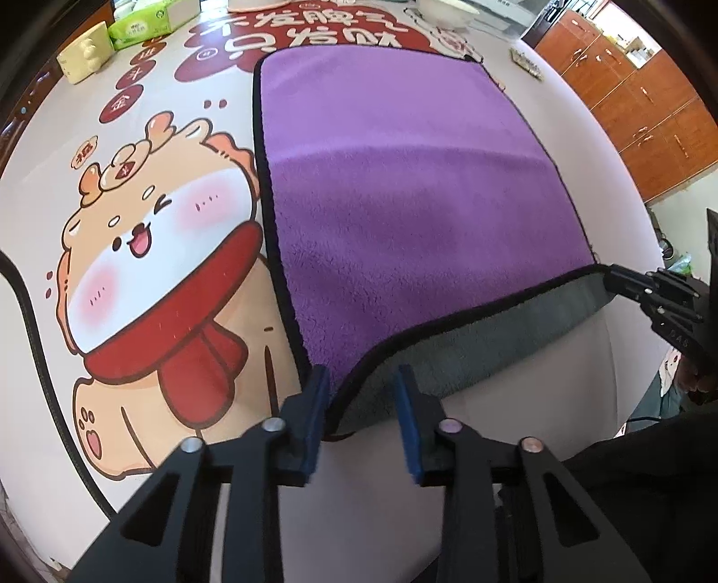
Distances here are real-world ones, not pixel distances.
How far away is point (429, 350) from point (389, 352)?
0.025m

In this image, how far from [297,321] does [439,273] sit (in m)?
0.085

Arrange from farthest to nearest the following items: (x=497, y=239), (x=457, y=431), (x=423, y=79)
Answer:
(x=423, y=79) > (x=497, y=239) > (x=457, y=431)

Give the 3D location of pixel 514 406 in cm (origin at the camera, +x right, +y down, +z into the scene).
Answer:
(10.7, 7.0, 15.7)

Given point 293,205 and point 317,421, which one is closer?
point 317,421

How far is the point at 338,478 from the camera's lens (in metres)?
0.129

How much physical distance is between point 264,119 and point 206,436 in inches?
8.21

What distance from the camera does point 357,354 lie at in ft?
0.458

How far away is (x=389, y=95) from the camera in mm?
185

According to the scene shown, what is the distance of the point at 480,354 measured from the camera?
0.483 ft

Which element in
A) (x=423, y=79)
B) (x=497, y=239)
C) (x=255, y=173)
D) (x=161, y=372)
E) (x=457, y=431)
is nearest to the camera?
(x=457, y=431)

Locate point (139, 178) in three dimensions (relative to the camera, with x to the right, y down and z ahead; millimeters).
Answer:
(-156, -90, 136)

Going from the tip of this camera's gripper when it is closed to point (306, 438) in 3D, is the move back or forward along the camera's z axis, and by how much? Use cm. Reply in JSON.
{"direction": "back", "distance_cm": 5.9}

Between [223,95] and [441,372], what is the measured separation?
26.4 centimetres

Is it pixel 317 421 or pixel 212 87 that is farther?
pixel 212 87

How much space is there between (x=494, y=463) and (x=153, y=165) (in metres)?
0.248

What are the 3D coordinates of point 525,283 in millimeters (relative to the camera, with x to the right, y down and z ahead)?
(120, -14, 170)

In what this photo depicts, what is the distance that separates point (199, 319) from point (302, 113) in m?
0.159

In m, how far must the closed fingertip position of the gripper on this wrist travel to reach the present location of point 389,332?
0.030

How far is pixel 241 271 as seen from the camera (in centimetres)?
14.0

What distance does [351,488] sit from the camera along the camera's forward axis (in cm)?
12.9

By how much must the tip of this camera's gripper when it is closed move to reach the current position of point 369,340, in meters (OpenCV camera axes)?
(0.007, -0.016, 0.012)

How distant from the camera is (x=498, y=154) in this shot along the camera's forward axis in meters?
0.196

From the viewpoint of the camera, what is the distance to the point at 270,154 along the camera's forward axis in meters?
0.154

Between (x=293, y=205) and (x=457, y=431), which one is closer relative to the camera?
(x=457, y=431)

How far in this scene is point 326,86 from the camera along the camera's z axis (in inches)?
6.90

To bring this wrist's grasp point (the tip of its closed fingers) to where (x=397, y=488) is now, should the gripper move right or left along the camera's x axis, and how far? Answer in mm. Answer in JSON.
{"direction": "right", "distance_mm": 24}
